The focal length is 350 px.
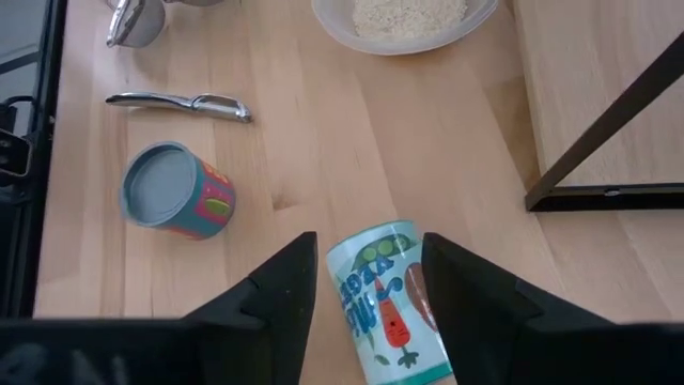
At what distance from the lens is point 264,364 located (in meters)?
0.053

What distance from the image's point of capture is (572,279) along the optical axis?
0.223 meters

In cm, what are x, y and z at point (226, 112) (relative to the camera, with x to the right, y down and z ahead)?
(-10.4, -7.2, 31.3)

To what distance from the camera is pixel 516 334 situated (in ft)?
0.198

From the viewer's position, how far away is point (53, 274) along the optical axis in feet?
1.009

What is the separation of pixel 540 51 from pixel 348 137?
0.485 feet

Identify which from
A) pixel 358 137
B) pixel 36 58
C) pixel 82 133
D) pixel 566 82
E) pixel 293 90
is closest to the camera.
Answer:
pixel 566 82

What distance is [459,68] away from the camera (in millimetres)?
288

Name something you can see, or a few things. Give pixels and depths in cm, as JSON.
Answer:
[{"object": "tipped can", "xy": [388, 302], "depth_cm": 18.4}]

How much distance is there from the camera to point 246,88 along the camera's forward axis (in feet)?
1.078

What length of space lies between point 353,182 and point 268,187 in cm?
7.1

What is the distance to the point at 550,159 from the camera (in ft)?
0.679

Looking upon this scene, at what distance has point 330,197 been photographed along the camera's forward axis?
0.276m

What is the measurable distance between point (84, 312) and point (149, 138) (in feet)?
0.533

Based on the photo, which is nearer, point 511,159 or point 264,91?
point 511,159

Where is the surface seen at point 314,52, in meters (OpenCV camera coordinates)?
(-0.025, -0.131, 0.325)

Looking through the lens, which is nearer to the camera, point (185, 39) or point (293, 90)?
point (293, 90)

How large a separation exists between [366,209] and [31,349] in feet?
0.782
